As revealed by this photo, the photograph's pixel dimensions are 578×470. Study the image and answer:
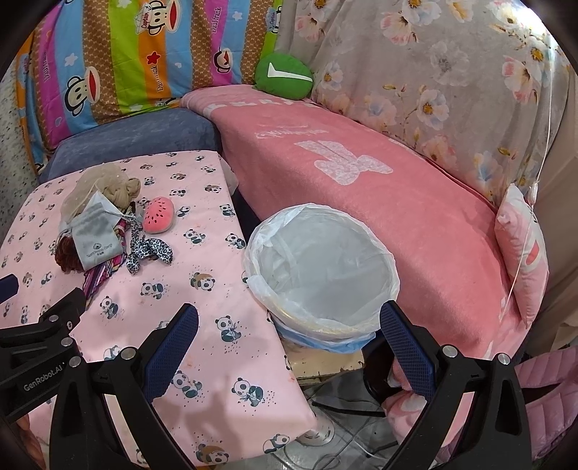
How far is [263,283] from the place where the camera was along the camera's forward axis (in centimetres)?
29.1

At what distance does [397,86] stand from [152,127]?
3.491 ft

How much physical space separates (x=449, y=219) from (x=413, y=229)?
0.18 meters

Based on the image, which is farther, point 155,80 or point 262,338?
point 155,80

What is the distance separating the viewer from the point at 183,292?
27.5 centimetres

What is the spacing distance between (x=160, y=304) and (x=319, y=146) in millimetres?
574

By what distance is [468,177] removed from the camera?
69.1 centimetres

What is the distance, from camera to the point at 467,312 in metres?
0.30

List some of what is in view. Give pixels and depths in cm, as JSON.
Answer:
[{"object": "white plastic bag", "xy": [321, 267], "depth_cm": 51.3}]

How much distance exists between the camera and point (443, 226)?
459mm

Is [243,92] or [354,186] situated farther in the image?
[243,92]

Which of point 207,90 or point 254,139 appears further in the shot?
point 207,90

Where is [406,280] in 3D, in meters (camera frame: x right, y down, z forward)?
(0.217, 0.069, 0.377)

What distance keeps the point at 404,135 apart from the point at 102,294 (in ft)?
3.83

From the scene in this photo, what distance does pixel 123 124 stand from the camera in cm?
68.6

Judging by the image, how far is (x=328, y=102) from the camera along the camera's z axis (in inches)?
42.47

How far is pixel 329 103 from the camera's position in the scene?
1081 mm

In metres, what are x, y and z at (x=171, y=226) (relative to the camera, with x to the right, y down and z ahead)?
(-0.205, -0.028, 0.348)
